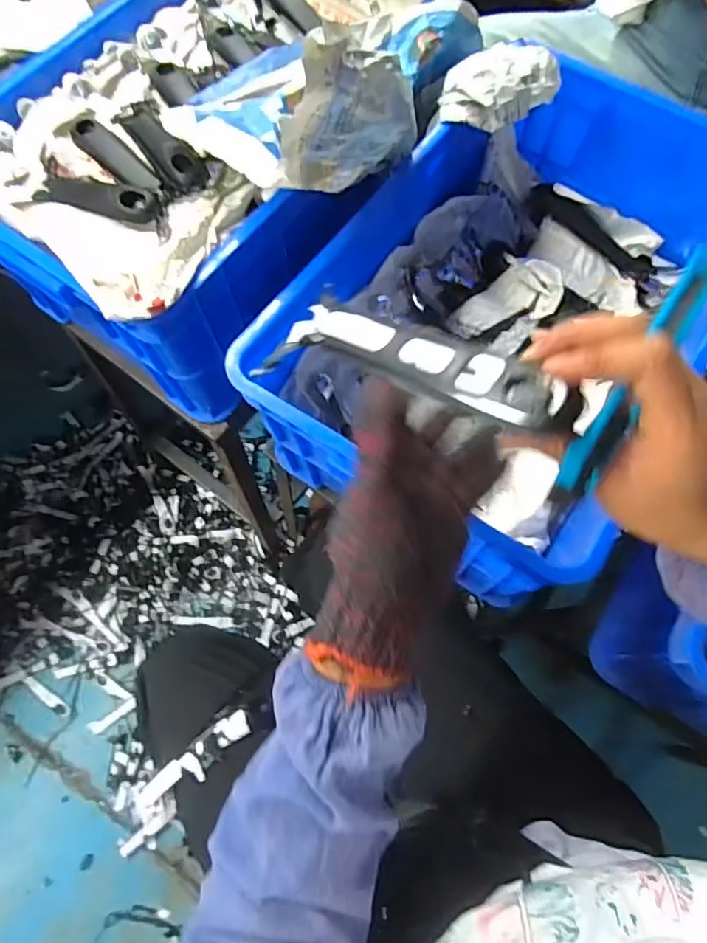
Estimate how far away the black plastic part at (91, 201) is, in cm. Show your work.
Edges: (47, 185), (161, 213)
Actual size: about 12.2 cm
Size in the image = sqrt((161 - 47)^2 + (213 - 185)^2) = 117 px
Focal length: about 530 px
Depth = focal length * actual size / size in the image = 530 * 12.2 / 117 = 55.3 cm
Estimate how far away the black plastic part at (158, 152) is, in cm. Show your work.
Edges: (126, 115), (202, 189)
Actual size: about 11.5 cm
Size in the image = sqrt((202 - 126)^2 + (189 - 115)^2) = 106 px
Depth = focal length * actual size / size in the image = 530 * 11.5 / 106 = 57.5 cm
